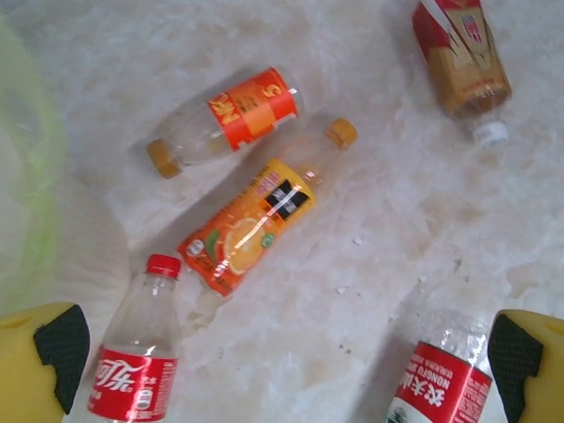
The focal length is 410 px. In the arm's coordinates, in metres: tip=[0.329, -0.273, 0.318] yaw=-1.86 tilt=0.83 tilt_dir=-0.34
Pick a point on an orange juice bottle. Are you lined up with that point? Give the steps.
Orange juice bottle: pixel (233, 241)
Spot straight below the gripper: (269, 335)
Error right in the picture ≈ -0.032 m
Error up in the picture ≈ 0.074 m
Picture right, in the arm's axes = (cos(yaw), sin(yaw)) = (cos(-1.86), sin(-1.86)) = (-0.285, -0.958)
Picture up, in the arm's axes = (-sin(yaw), cos(yaw)) = (0.958, -0.285)
Move = error right * picture right + error up * picture up = -0.032 * (-0.285, -0.958) + 0.074 * (0.958, -0.285) = (0.080, 0.010) m
New position = tip + move = (0.329, -0.273) + (0.080, 0.010) = (0.409, -0.263) m
Length of the move = sqrt(0.080^2 + 0.010^2) = 0.081 m
Lined up (within 0.02 m)? 0.081 >= 0.02, so no
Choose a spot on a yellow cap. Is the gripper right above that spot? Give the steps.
Yellow cap: pixel (160, 154)
Spot straight below the gripper: (269, 335)
Error right in the picture ≈ -0.107 m
Error up in the picture ≈ 0.161 m
Picture right, in the arm's axes = (cos(yaw), sin(yaw)) = (cos(-1.86), sin(-1.86)) = (-0.285, -0.958)
Picture up, in the arm's axes = (-sin(yaw), cos(yaw)) = (0.958, -0.285)
Move = error right * picture right + error up * picture up = -0.107 * (-0.285, -0.958) + 0.161 * (0.958, -0.285) = (0.185, 0.057) m
New position = tip + move = (0.329, -0.273) + (0.185, 0.057) = (0.514, -0.216) m
Length of the move = sqrt(0.185^2 + 0.057^2) = 0.194 m
Lined up (within 0.02 m)? 0.194 >= 0.02, so no
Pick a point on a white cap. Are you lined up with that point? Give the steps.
White cap: pixel (488, 134)
Spot straight below the gripper: (269, 335)
Error right in the picture ≈ 0.215 m
Error up in the picture ≈ 0.187 m
Picture right, in the arm's axes = (cos(yaw), sin(yaw)) = (cos(-1.86), sin(-1.86)) = (-0.285, -0.958)
Picture up, in the arm's axes = (-sin(yaw), cos(yaw)) = (0.958, -0.285)
Move = error right * picture right + error up * picture up = 0.215 * (-0.285, -0.958) + 0.187 * (0.958, -0.285) = (0.118, -0.259) m
New position = tip + move = (0.329, -0.273) + (0.118, -0.259) = (0.447, -0.532) m
Length of the move = sqrt(0.118^2 + (-0.259)^2) = 0.285 m
Lined up (within 0.02 m)? 0.285 >= 0.02, so no
